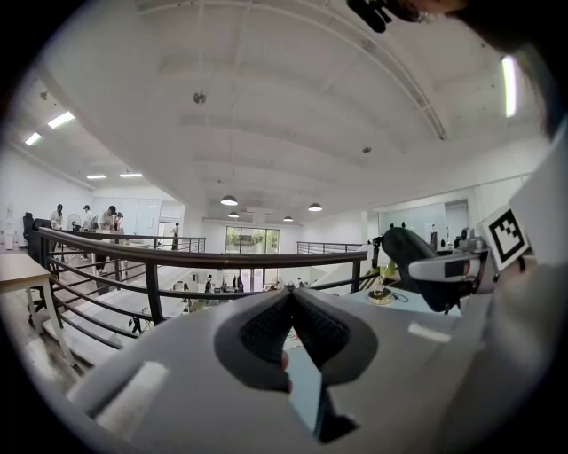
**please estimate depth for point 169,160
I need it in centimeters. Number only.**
252.0

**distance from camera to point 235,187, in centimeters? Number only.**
530.7

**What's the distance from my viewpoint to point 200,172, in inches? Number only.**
163.8

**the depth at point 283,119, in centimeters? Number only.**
244.4

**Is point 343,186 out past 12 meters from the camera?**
No

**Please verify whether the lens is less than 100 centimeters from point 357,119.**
No

